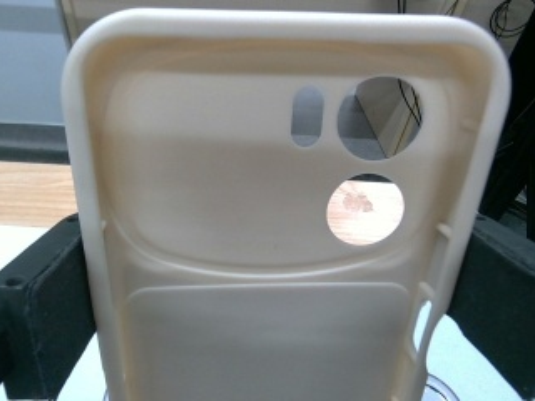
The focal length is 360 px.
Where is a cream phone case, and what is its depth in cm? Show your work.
Pixel: (253, 208)
Edge pixels: (79, 204), (477, 204)
Size in the image = 477 - 79 = 398 px
Actual size: about 8.6 cm
Distance from the camera = focal length * actual size / size in the image = 360 * 8.6 / 398 = 7.8 cm
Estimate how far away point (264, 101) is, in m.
0.075
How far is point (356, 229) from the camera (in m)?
0.269
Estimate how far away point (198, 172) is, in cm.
8.3
